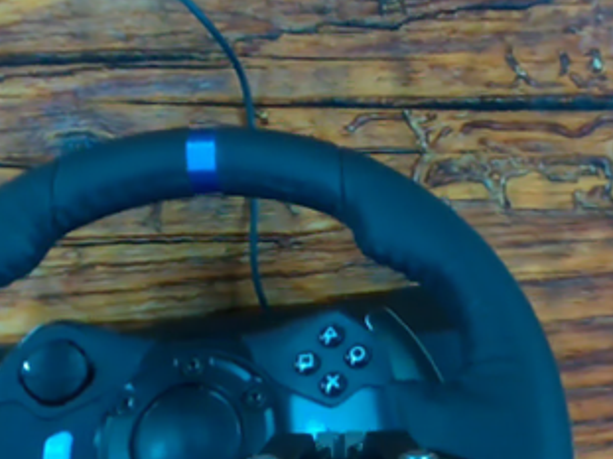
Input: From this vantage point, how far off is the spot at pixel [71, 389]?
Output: 0.349 m
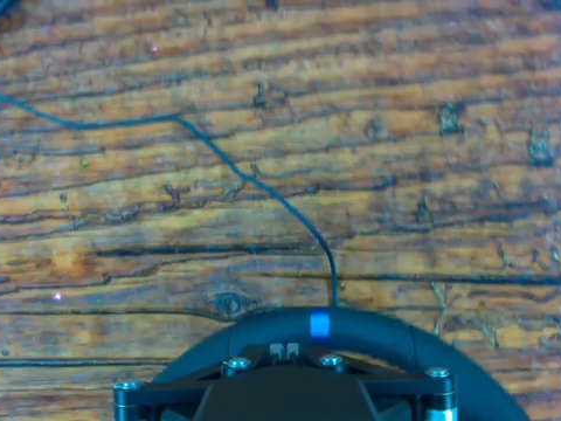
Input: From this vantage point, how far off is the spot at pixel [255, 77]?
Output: 0.429 m
